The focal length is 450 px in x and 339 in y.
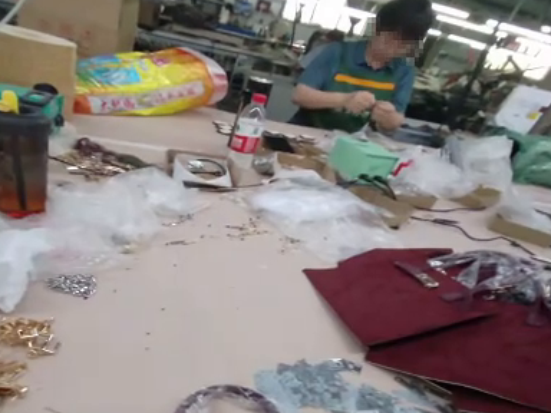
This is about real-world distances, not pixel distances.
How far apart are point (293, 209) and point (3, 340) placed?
0.599 metres

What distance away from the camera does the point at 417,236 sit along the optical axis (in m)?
0.993

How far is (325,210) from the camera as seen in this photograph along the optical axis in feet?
3.047

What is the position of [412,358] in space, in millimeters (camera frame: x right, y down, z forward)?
(166, 246, 519)

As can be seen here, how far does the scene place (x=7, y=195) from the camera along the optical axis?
2.113 feet

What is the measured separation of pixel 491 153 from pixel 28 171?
1433 millimetres

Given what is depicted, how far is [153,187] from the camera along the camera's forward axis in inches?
33.63

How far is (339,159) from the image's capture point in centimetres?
116.8

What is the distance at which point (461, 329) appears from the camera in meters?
0.566

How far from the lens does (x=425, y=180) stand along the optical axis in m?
1.285

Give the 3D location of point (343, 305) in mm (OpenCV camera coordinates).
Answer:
(96, 187, 617)

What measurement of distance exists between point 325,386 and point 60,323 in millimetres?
309

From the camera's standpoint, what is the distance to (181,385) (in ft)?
1.368

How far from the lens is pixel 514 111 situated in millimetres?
2420

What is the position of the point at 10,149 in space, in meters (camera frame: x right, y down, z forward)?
(-0.373, -0.103, 0.638)
